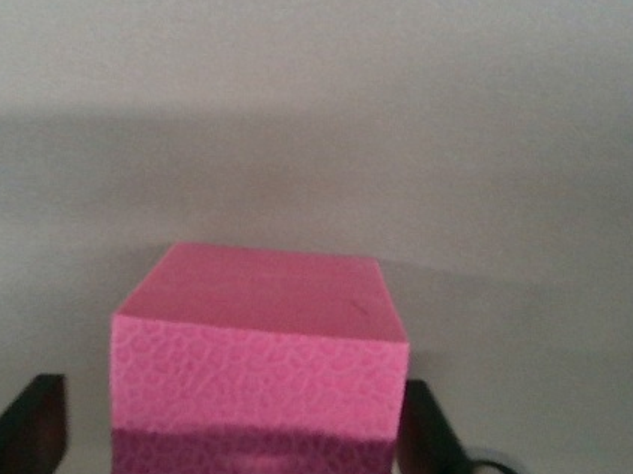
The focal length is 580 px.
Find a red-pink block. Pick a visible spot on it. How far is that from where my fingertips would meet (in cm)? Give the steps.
Where the fingertips would meet: pixel (231, 410), depth ≈ 16.4 cm
Red-pink block: pixel (258, 361), depth ≈ 11.6 cm
Forward = object depth - fingertip depth = 11.6 - 16.4 = -4.8 cm
Right of the fingertips ≈ 0.8 cm
Down from the fingertips ≈ -2.8 cm
Total distance = √(forward² + right² + down²) = √((-4.8)² + 0.8² + (-2.8)²) = 5.6 cm
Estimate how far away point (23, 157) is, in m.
0.171
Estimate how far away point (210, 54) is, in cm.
15.6
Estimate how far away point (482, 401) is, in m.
0.181
